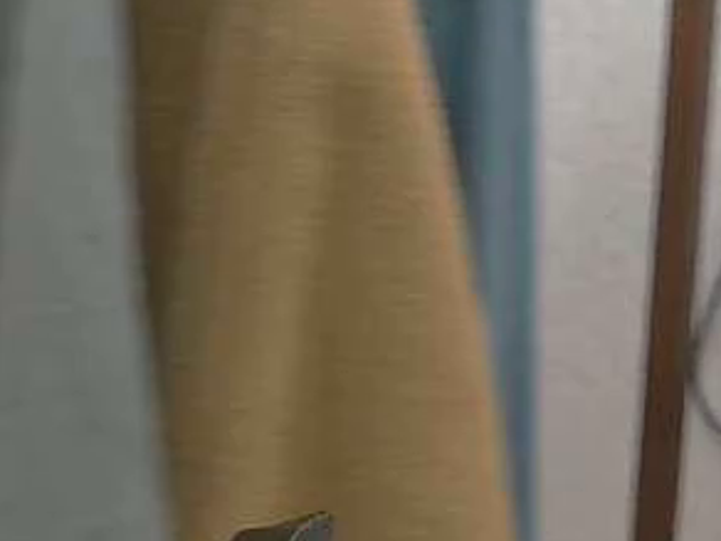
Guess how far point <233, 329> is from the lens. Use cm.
32.8 centimetres
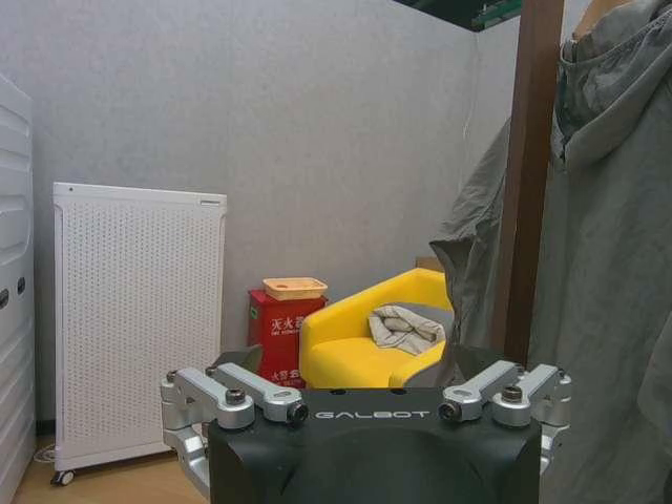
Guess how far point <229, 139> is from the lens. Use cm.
173.4 centimetres
